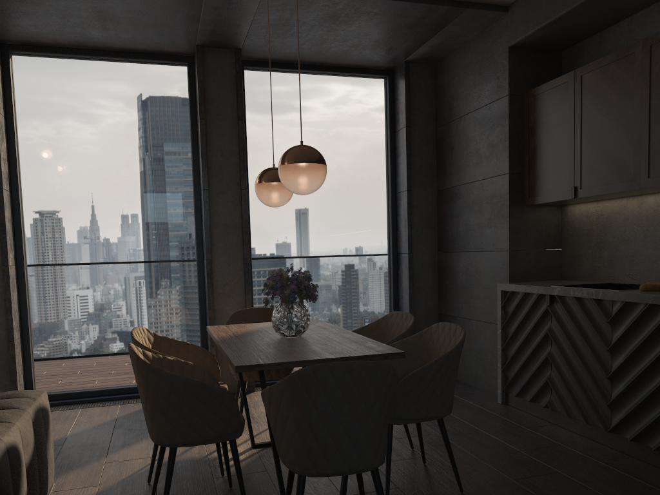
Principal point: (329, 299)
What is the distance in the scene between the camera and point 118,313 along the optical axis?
505 centimetres

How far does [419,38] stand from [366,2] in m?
0.87

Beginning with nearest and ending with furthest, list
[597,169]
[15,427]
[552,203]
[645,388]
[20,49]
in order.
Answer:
[15,427] < [645,388] < [597,169] < [552,203] < [20,49]

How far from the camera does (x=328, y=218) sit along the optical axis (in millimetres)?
5538

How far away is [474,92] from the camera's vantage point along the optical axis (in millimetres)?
4835

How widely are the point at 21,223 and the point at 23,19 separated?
5.14 feet

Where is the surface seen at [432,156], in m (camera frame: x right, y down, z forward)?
(1.00, -1.39, 5.52)

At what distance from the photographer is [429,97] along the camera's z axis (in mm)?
5468

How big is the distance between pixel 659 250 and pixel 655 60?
1.17 m

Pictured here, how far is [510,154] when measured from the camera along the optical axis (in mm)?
4414

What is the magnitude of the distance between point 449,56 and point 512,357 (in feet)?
9.23

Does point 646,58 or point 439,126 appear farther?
point 439,126

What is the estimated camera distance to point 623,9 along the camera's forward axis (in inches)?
146

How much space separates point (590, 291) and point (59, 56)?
4.53m

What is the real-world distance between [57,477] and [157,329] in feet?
6.72

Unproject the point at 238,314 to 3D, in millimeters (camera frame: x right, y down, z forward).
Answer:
(-682, 113, 4229)

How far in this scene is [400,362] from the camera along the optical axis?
10.5ft

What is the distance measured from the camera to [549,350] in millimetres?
3937

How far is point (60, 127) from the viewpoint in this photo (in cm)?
481

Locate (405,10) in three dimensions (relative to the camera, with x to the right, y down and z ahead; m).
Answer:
(0.56, -2.15, 4.23)

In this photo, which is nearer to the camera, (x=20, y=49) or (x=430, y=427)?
(x=430, y=427)

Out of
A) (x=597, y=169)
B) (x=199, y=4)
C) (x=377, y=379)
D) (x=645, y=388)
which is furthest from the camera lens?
(x=199, y=4)

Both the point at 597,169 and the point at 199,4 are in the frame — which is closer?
the point at 597,169
